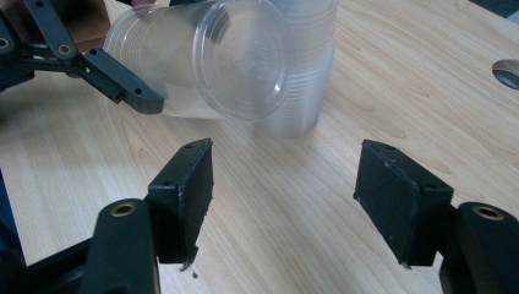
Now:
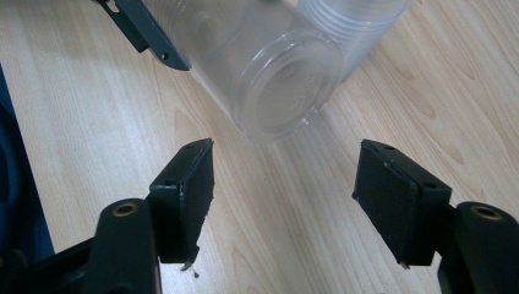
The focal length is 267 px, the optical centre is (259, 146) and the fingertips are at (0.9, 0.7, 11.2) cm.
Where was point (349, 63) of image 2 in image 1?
[310, 109]
